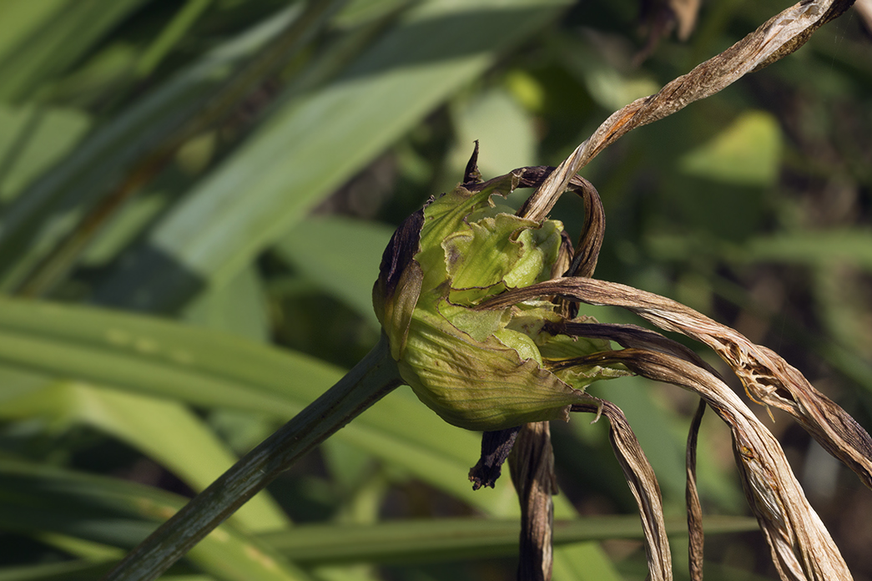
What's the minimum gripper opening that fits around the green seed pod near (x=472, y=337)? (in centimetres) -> 3.3 cm
